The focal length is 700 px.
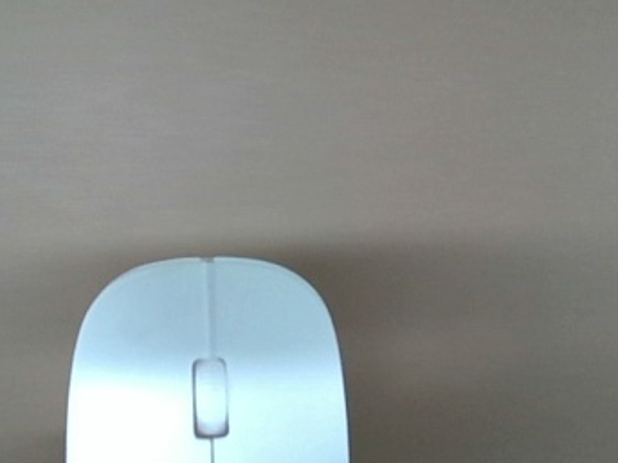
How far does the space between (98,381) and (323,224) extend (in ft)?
0.393

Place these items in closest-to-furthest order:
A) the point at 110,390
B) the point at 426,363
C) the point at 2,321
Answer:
the point at 110,390, the point at 2,321, the point at 426,363

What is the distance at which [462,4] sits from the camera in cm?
24.6

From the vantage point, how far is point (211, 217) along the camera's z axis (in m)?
0.237

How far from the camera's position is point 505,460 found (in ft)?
0.847

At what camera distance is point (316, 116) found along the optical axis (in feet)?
0.790

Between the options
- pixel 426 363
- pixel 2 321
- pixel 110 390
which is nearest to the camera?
pixel 110 390

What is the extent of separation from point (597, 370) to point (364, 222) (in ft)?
0.336

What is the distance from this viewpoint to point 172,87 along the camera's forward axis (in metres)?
0.233

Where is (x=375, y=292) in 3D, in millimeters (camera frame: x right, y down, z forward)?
(23, 22, 247)

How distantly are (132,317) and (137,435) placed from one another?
0.94 inches

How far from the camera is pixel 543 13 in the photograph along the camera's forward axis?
25.0 cm

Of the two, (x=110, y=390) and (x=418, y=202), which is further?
(x=418, y=202)

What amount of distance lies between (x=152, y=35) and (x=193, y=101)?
0.026 meters

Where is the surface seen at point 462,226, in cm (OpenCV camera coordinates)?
(5.3, -0.2, 25.0)

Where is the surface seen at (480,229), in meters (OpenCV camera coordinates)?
(0.060, 0.000, 0.251)

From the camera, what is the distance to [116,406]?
0.137m

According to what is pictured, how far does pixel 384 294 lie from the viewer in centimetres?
24.8

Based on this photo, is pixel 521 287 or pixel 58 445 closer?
pixel 58 445

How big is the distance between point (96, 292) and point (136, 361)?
100mm

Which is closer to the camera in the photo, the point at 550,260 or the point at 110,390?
the point at 110,390

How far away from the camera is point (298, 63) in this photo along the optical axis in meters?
0.239

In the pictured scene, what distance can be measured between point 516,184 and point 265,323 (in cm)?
13.8
